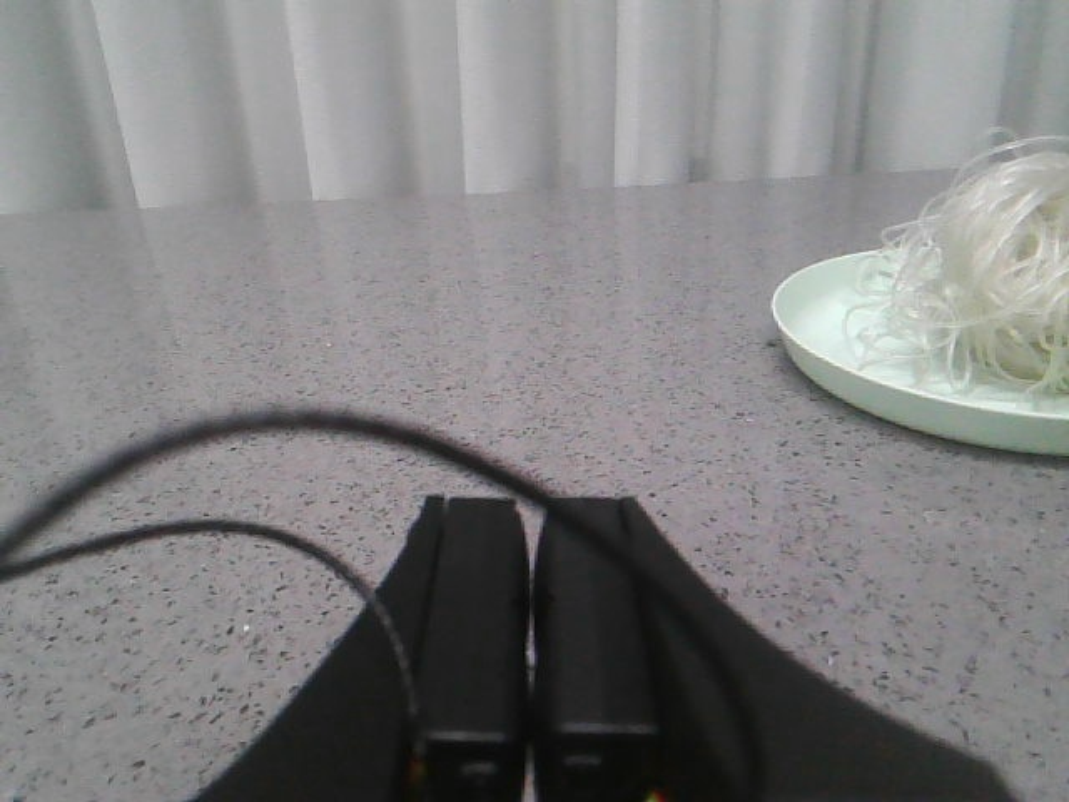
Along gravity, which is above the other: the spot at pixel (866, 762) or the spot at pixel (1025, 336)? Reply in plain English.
The spot at pixel (866, 762) is higher.

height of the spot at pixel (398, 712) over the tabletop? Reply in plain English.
It's 3.8 inches up.

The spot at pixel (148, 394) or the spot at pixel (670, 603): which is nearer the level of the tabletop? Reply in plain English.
The spot at pixel (148, 394) is lower.

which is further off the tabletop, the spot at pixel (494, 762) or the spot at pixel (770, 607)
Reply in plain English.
It's the spot at pixel (494, 762).

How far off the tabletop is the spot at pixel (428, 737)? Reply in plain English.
Its height is 3.7 inches.

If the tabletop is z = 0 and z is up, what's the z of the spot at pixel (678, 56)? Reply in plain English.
Its height is 3.8 inches.

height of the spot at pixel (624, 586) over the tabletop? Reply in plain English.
Its height is 3.5 inches.

